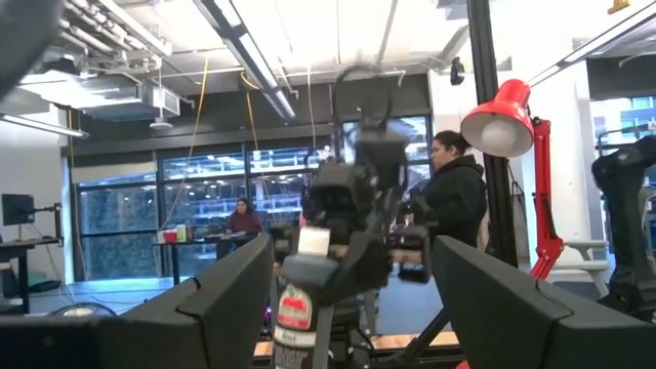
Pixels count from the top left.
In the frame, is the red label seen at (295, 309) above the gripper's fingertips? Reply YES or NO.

NO

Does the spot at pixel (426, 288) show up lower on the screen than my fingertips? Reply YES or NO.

YES

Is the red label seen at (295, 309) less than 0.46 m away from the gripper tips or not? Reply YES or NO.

YES

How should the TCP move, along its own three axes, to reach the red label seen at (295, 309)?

0.039 m to the left, 0.132 m down, 0.127 m forward

